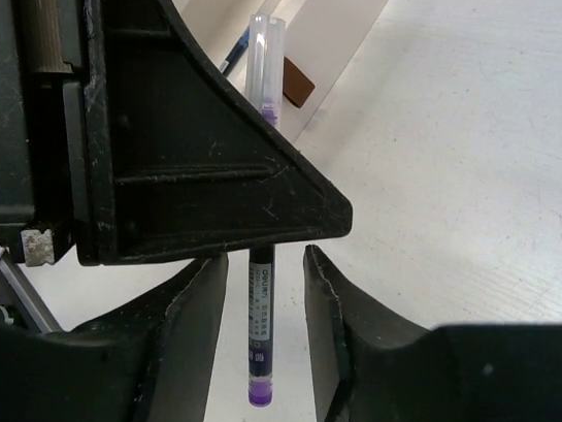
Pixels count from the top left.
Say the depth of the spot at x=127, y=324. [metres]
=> 0.076 m
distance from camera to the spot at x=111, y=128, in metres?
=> 0.104 m
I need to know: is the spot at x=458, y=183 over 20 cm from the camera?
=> yes
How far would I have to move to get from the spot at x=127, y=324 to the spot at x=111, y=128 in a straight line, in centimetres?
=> 5.4 cm
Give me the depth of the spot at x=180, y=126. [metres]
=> 0.117 m
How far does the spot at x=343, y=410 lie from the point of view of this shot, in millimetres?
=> 66 mm
